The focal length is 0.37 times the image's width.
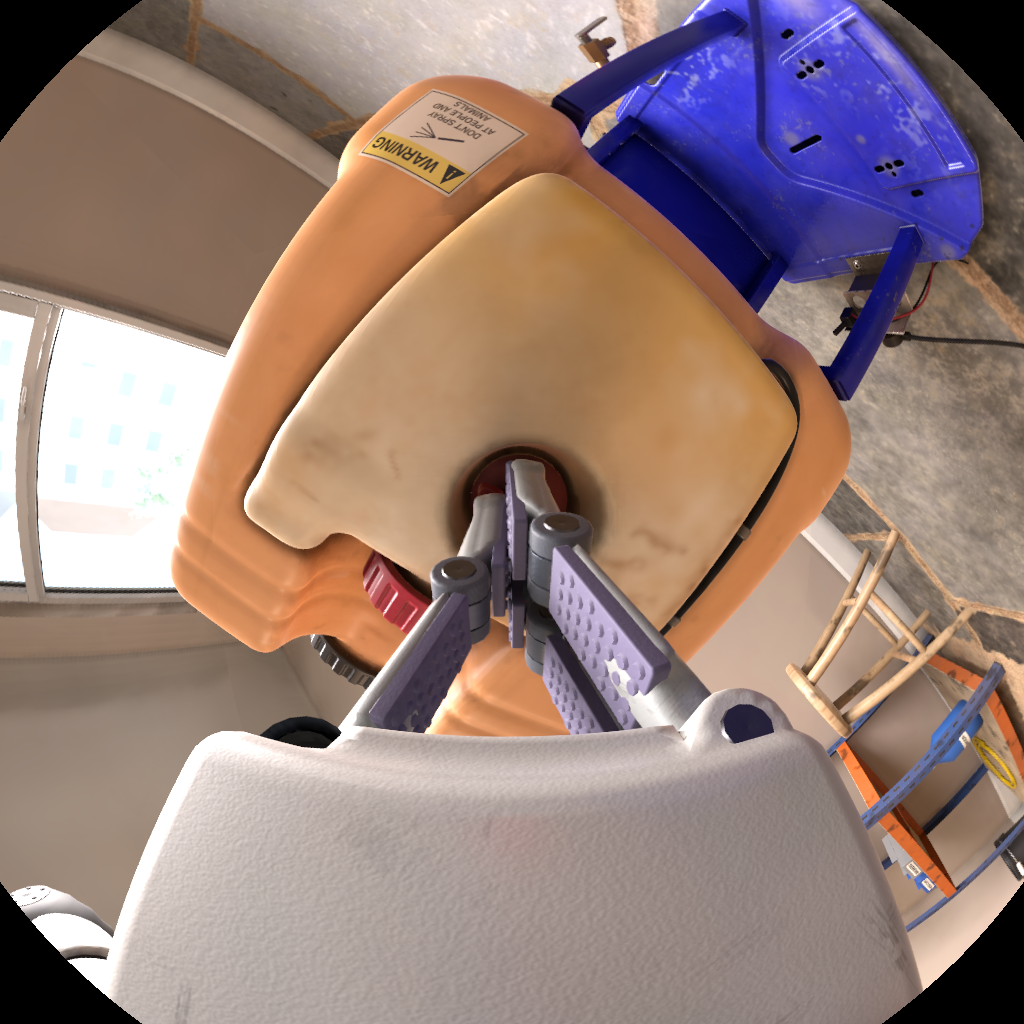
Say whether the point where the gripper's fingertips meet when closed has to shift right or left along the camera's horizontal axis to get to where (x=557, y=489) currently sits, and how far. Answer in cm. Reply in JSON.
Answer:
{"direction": "right", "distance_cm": 2.1}

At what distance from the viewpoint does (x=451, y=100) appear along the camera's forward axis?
9.6 cm

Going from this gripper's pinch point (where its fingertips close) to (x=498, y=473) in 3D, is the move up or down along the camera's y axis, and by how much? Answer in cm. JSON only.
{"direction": "up", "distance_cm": 2.4}

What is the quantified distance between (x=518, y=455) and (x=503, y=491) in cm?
1.6

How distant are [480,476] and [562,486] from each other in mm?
35

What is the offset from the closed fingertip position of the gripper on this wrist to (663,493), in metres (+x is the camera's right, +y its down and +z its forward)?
(0.058, -0.015, 0.005)

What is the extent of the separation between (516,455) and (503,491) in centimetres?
1.6

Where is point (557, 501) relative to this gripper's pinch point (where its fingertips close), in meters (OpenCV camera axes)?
(0.021, -0.013, 0.032)

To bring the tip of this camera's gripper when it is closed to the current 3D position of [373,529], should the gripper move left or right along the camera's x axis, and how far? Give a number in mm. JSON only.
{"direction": "left", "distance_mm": 54}

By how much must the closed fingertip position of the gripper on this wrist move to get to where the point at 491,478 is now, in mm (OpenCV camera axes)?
(-7, -22, 26)

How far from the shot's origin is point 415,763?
0.116ft

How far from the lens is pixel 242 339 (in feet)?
0.43

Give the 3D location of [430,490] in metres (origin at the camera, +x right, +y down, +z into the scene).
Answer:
(-0.029, -0.008, 0.135)

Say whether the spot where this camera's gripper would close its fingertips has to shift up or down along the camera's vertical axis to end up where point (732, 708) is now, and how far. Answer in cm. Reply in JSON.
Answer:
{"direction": "down", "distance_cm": 1.7}

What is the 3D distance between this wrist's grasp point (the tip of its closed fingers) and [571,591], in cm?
5.8

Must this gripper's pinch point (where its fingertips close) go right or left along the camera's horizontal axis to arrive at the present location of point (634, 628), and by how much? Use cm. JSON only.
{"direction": "right", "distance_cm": 2.1}

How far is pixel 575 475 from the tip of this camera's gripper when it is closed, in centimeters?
4.3

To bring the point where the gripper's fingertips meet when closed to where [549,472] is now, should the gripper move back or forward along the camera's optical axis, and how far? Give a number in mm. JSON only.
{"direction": "forward", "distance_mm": 28}

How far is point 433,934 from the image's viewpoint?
16 mm

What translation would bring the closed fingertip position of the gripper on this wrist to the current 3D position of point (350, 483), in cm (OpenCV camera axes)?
(-5.9, -1.9, 0.3)
